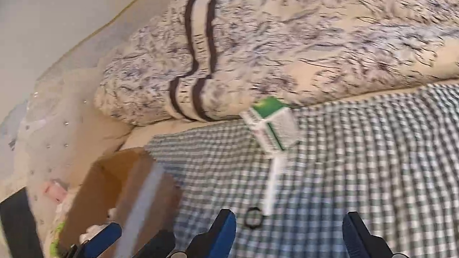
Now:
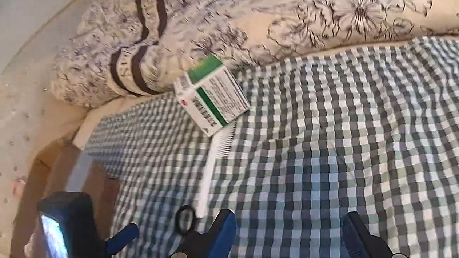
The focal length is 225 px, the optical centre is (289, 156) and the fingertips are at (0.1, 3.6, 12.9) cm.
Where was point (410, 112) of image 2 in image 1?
[415, 143]
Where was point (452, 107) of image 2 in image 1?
[446, 138]
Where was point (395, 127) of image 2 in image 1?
[404, 153]
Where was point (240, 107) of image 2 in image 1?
[295, 138]
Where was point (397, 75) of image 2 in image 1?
[408, 116]
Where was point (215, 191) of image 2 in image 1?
[278, 197]
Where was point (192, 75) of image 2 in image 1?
[260, 111]
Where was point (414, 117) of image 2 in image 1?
[418, 146]
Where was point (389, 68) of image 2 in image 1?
[402, 111]
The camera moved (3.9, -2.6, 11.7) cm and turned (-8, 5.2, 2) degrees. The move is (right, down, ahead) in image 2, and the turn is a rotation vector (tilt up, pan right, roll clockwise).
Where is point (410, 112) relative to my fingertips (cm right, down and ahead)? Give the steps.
Match in image 1: (415, 143)
Lens distortion: too large to triangulate
Estimated depth ~ 23.8 cm
Right of the camera ~ 14.4 cm
Down from the camera ~ -5.2 cm
From the fingertips = (right, down, depth) - fingertips = (14.4, -5.2, 23.8) - (0.1, 3.6, 12.9) = (14.3, -8.8, 10.9) cm
Between the fingers? no
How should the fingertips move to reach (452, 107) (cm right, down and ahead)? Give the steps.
Match in image 1: (446, 138)
Lens distortion: too large to triangulate
Estimated depth ~ 22.5 cm
Right of the camera ~ 20.5 cm
Down from the camera ~ -6.2 cm
From the fingertips = (right, down, depth) - fingertips = (20.5, -6.2, 22.5) - (0.1, 3.6, 12.9) = (20.4, -9.8, 9.6) cm
Between the fingers? no
